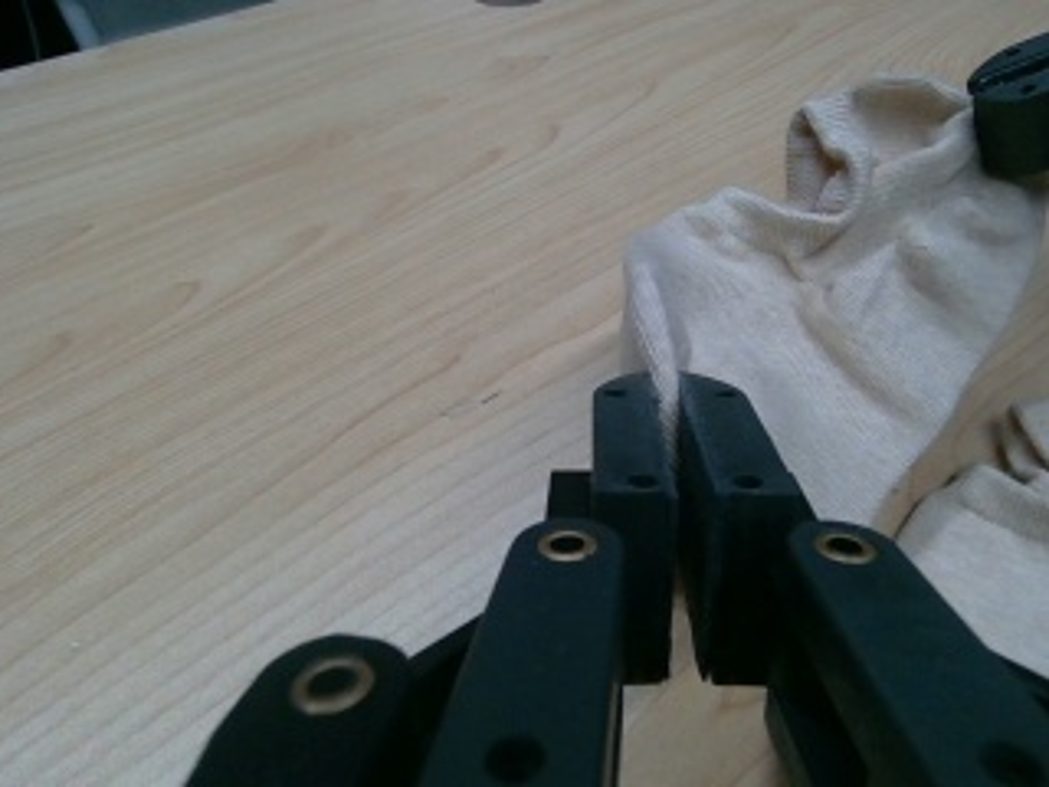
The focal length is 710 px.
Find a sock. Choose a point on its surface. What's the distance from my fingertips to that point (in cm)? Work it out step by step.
Where the fingertips would meet: at (654, 441), depth ≈ 11.4 cm
Sock: at (831, 300), depth ≈ 16.9 cm
Ahead = object depth - fingertip depth = 16.9 - 11.4 = 5.5 cm
Right of the fingertips ≈ 4.7 cm
Down from the fingertips ≈ -3.0 cm
Distance = sqrt(ahead^2 + right^2 + down^2) = sqrt(5.5^2 + 4.7^2 + (-3.0)^2) = 7.8 cm
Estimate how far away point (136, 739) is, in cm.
15.2
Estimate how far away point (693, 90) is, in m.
0.35
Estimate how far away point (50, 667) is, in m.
0.16
